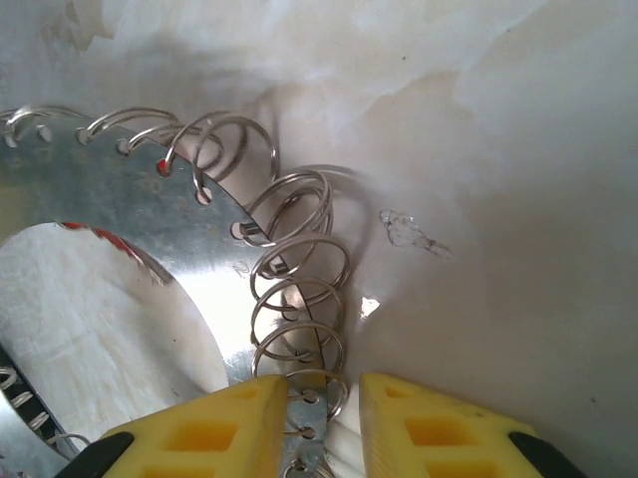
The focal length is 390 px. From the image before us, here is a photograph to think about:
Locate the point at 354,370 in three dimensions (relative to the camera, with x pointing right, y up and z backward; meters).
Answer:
(0.009, -0.031, -0.096)

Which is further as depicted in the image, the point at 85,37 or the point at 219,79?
the point at 85,37

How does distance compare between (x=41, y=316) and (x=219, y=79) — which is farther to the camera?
(x=41, y=316)

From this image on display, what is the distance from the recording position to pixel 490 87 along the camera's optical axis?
6.5 cm

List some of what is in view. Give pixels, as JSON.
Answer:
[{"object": "keyring", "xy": [131, 199]}]

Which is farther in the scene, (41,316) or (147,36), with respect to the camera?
(41,316)

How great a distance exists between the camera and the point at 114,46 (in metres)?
0.15

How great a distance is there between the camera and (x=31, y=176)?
95 millimetres

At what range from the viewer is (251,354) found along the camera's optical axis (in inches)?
3.94

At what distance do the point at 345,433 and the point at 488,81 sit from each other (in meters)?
0.09

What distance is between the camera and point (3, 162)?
0.10 metres

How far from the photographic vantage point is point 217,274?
94 millimetres

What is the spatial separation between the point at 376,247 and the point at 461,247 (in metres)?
0.02

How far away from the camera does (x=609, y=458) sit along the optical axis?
0.06m

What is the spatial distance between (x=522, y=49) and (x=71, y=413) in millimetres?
345

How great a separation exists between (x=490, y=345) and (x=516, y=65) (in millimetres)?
49

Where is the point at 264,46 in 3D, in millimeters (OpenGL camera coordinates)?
(-13, 49, -96)

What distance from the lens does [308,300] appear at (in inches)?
3.81
